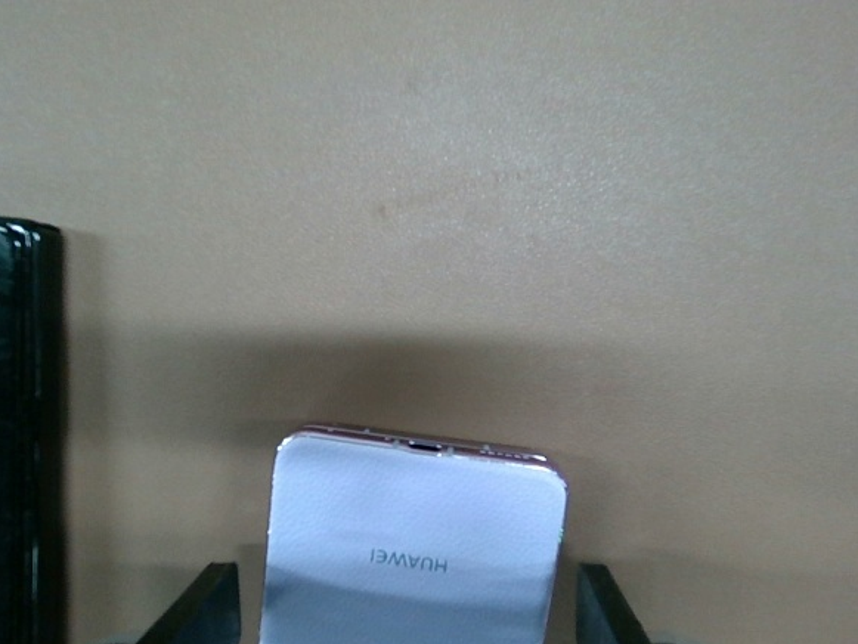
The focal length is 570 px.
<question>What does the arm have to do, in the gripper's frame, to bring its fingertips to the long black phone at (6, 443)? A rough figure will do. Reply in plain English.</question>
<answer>It needs 102 millimetres left, 43 millimetres up and 16 millimetres back.</answer>
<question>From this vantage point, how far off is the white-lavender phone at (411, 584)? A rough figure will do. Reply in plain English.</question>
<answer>It's 147 millimetres away.</answer>
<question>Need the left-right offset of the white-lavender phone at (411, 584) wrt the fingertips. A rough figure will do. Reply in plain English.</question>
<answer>2 millimetres right, more or less.</answer>
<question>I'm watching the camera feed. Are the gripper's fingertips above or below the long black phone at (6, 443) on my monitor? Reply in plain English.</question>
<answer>In the picture, the gripper's fingertips are below the long black phone at (6, 443).</answer>
